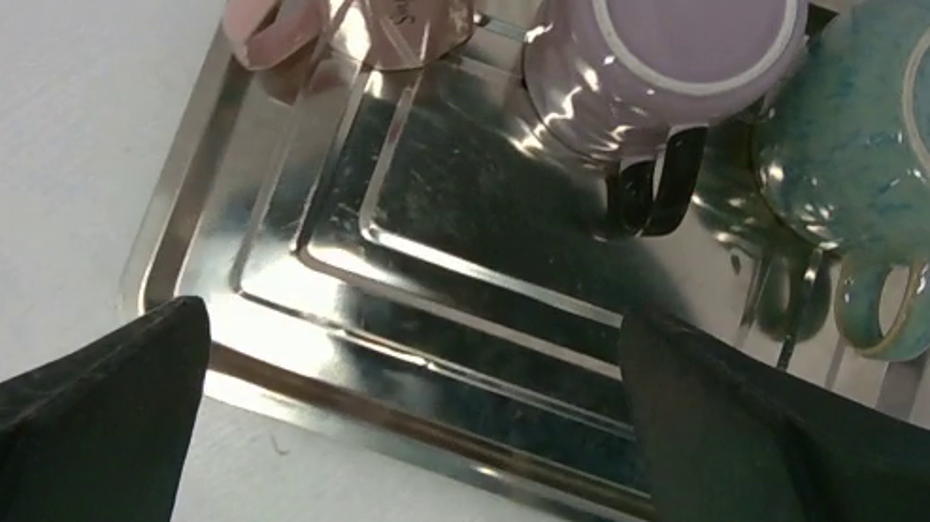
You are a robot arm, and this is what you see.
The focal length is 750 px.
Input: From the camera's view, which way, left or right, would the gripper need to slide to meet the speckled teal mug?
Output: Right.
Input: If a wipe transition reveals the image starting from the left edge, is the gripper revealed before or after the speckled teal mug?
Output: Before.
